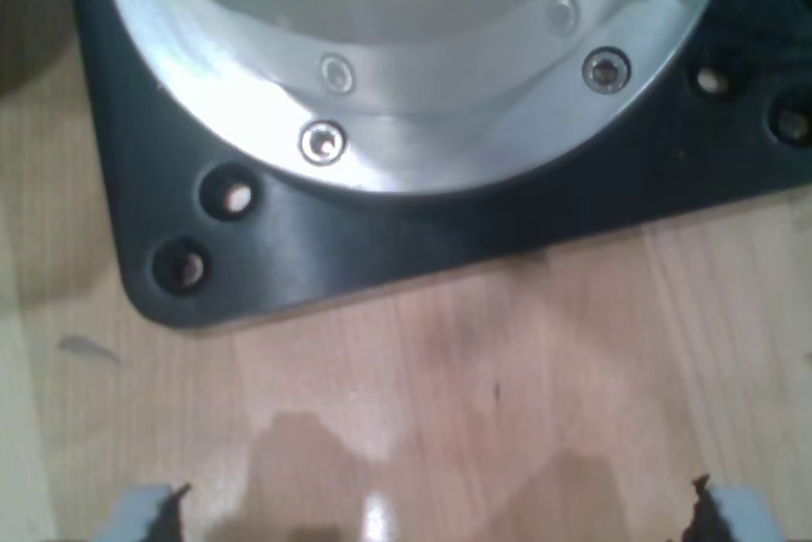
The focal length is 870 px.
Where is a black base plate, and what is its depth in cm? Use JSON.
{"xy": [685, 151], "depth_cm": 16.5}
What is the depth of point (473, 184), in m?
0.157
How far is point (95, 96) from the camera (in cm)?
17.7
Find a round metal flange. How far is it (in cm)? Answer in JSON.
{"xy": [450, 105], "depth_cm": 15.8}
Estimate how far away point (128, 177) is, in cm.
17.5
